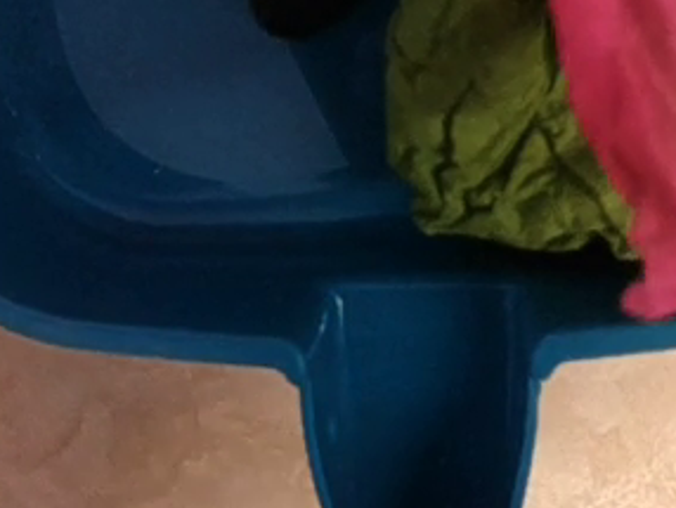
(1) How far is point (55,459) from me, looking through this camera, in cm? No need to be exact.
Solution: ~17 cm.
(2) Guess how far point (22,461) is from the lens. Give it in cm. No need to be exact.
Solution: ~17 cm.
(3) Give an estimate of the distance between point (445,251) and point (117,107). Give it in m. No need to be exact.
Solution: ~0.05 m.
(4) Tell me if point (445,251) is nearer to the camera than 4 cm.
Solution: No.
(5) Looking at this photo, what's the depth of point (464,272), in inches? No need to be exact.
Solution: ~3 in.
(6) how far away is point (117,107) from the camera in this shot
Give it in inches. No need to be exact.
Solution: ~4 in.
